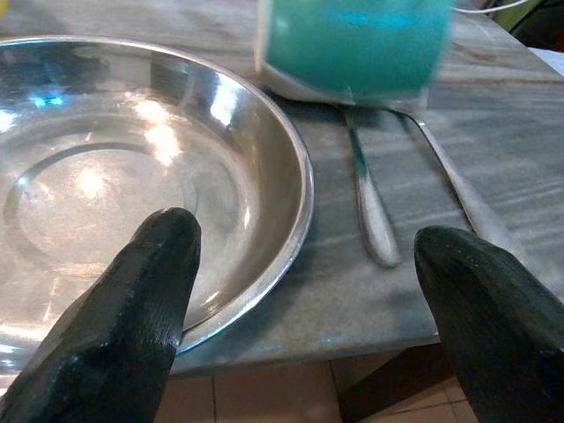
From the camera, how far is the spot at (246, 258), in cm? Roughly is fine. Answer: 15 cm
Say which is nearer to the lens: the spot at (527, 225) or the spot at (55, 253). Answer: the spot at (55, 253)
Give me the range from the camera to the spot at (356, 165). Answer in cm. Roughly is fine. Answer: 20 cm
